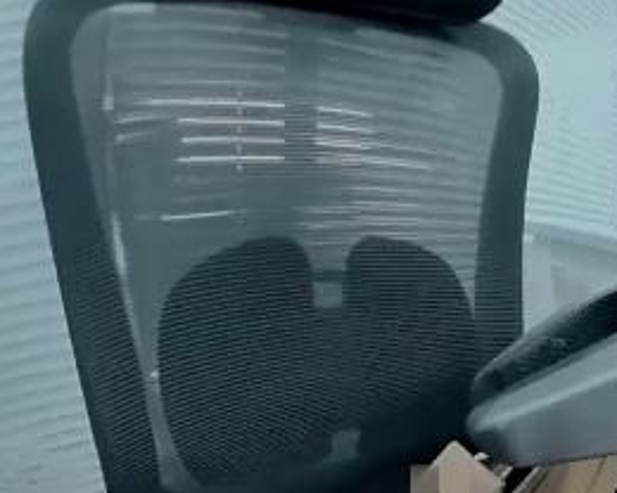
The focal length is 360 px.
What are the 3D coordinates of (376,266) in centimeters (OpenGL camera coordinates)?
(6.2, -1.8, -33.7)

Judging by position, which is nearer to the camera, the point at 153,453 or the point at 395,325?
the point at 153,453

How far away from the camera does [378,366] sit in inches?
12.99

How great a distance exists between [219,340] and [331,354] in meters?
0.098

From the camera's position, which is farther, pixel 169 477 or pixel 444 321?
pixel 444 321

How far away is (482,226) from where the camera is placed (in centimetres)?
36.8

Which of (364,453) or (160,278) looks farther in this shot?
(364,453)

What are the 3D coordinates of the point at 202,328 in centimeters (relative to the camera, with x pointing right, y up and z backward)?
(-8.7, -6.2, -29.7)

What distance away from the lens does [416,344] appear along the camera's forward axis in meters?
0.337

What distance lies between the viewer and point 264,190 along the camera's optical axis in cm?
32.8

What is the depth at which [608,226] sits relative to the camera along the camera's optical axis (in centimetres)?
71.2

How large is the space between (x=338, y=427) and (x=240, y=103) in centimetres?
31.3

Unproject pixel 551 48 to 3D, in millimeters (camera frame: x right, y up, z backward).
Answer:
(423, 420, -588)

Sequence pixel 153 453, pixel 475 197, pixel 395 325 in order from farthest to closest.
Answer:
pixel 475 197 → pixel 395 325 → pixel 153 453

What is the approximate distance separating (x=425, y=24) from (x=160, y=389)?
1.448ft

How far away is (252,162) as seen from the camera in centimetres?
33.1

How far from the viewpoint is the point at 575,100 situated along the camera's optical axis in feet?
2.051

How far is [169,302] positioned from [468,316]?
0.285 metres

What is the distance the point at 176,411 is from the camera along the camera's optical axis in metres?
0.282

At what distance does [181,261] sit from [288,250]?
3.41 inches

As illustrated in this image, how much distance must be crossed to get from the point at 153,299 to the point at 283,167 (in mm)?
152

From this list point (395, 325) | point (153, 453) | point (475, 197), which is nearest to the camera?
point (153, 453)

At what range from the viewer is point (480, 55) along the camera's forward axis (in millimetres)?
392
